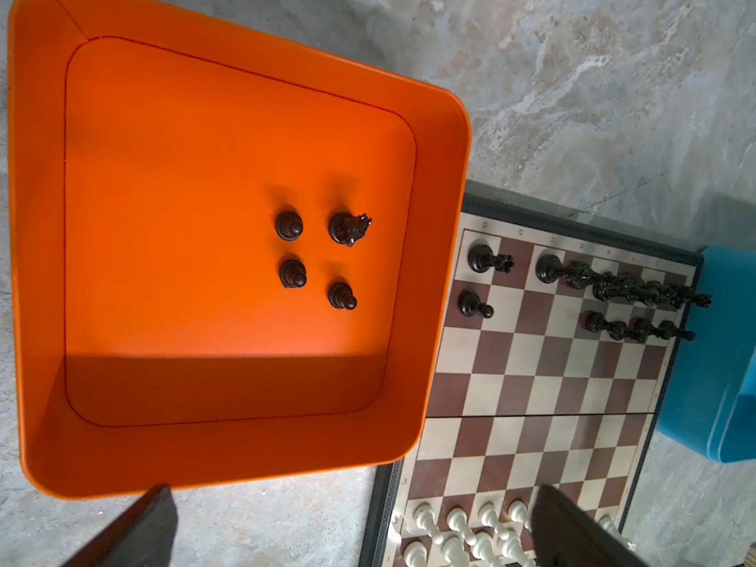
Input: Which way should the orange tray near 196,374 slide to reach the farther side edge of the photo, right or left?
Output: Right.
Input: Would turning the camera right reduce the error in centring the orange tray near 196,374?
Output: No.
